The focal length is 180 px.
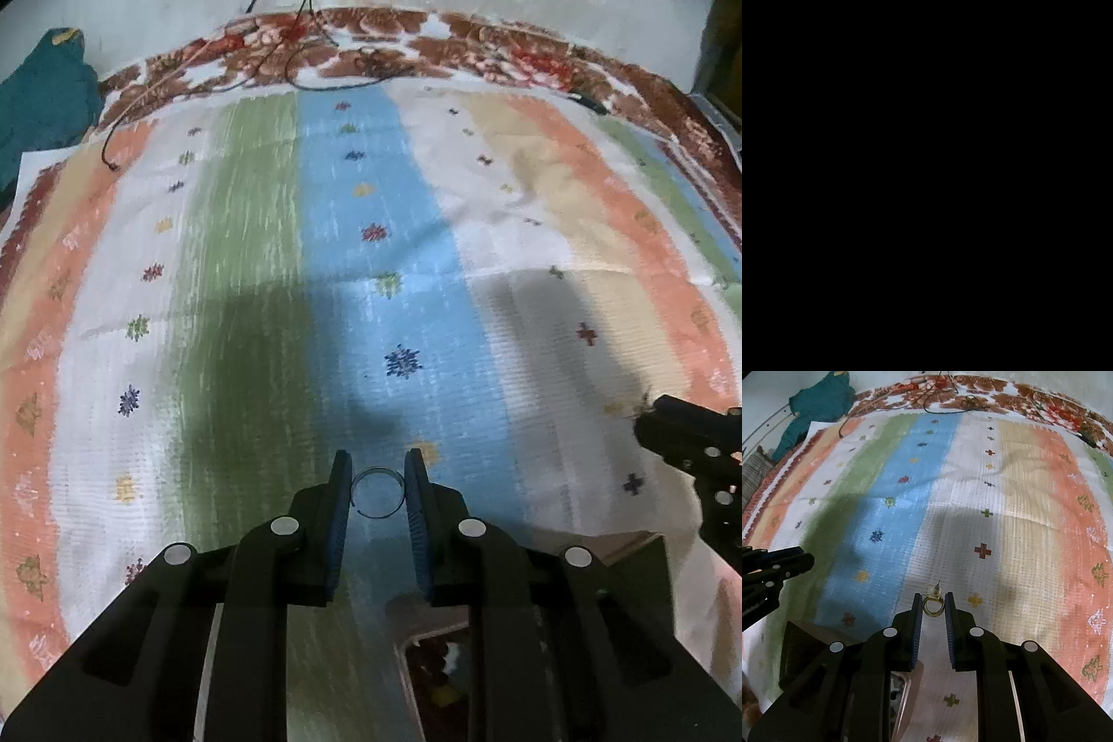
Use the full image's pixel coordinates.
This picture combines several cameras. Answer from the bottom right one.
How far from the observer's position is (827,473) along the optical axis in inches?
13.23

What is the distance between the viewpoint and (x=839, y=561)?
230 millimetres

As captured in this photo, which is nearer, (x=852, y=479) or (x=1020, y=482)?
(x=1020, y=482)

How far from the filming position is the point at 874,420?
0.432 metres

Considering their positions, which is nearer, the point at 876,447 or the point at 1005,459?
the point at 1005,459

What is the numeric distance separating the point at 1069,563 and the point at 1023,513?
0.315 ft

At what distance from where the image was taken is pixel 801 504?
302mm

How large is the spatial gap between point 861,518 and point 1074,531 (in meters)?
0.327

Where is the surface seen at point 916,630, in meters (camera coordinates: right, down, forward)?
(-0.006, 0.038, 0.085)

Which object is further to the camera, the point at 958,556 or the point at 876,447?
the point at 876,447

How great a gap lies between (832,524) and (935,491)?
177 mm

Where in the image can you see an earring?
(935,590)

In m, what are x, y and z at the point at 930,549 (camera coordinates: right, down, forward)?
(0.004, -0.009, 0.214)

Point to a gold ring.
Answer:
(933, 607)

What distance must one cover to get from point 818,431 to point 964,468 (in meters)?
0.685

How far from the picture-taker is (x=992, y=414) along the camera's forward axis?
0.372 metres

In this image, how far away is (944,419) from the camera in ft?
1.217

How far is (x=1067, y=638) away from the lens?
142 mm

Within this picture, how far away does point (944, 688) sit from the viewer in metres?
0.144
